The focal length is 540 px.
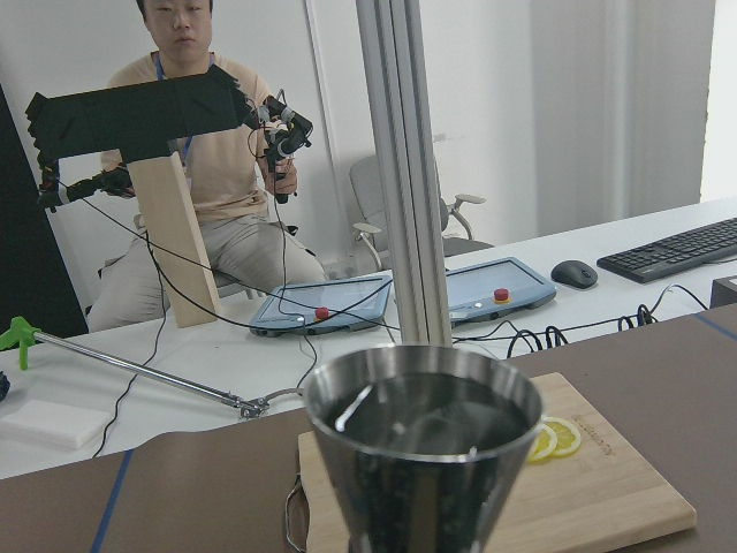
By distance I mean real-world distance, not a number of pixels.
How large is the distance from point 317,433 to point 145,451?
53.1cm

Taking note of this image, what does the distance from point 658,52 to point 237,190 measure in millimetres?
1839

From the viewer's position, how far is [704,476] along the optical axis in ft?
1.65

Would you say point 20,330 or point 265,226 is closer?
point 20,330

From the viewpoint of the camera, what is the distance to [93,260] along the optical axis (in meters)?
2.39

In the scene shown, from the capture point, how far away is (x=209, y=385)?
100.6cm

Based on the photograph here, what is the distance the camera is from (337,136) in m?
2.51

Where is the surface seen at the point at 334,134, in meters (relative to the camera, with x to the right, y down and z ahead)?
(-0.161, -0.677, 2.496)

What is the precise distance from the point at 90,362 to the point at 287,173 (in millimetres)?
617

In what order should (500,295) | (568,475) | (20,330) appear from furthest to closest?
(20,330) → (500,295) → (568,475)

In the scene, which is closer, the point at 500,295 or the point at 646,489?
the point at 646,489

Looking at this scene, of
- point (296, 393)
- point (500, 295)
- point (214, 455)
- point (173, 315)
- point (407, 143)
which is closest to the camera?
point (407, 143)

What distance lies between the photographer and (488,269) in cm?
123.9

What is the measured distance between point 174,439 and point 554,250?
102.9 cm

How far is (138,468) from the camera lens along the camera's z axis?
2.105ft

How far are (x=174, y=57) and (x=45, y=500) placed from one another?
1.30 m

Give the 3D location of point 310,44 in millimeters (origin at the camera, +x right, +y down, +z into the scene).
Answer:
(-258, -1030, 2346)

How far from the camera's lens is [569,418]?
58.2 cm

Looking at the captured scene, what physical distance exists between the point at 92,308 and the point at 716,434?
55.06 inches

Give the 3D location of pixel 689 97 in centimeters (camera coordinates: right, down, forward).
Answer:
(128.9, -73.4, 214.8)

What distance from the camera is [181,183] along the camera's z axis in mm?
1178

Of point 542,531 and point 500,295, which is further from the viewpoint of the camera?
point 500,295

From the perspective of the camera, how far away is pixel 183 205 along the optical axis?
118.3cm
